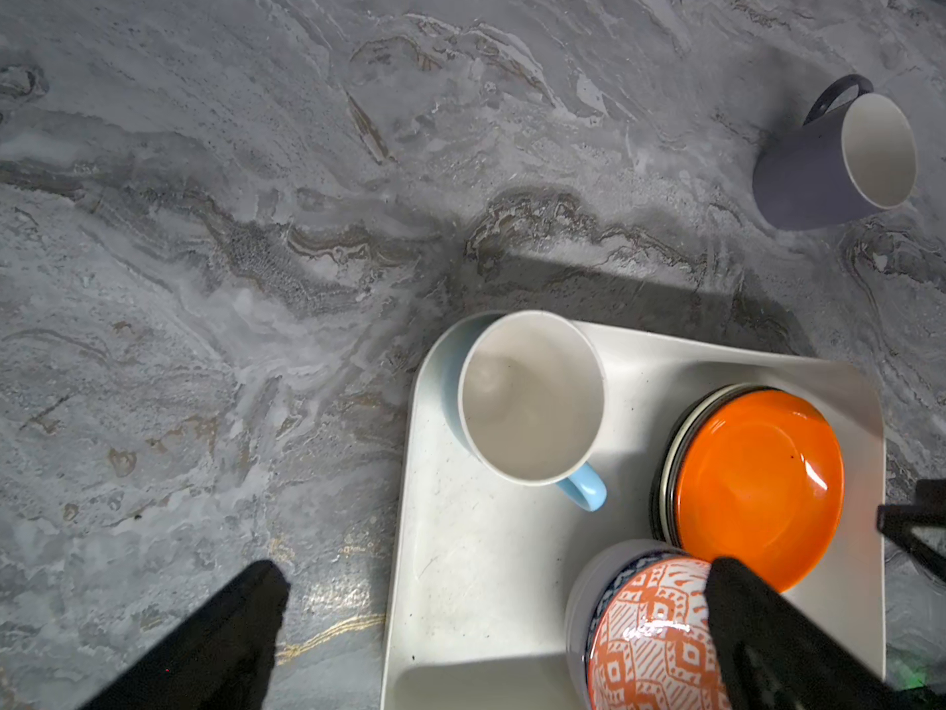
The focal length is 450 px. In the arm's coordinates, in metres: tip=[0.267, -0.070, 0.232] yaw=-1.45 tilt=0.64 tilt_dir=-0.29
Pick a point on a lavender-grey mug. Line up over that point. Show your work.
Lavender-grey mug: at (828, 158)
Spot straight below the gripper: (410, 466)
Offset right in the picture ≈ 0.322 m
Offset up in the picture ≈ 0.204 m
Picture right, in the arm's axes = (cos(yaw), sin(yaw)) = (cos(-1.45), sin(-1.45)) = (0.121, -0.993)
Picture up, in the arm's axes = (-sin(yaw), cos(yaw)) = (0.993, 0.121)
Move = offset right * picture right + offset up * picture up = 0.322 * (0.121, -0.993) + 0.204 * (0.993, 0.121) = (0.242, -0.295) m
Target = tip + move = (0.267, -0.070) + (0.242, -0.295) = (0.509, -0.365) m
Distance to move = sqrt(0.242^2 + (-0.295)^2) = 0.382 m
Already lined up (within 0.02 m)? 0.382 >= 0.02, so no
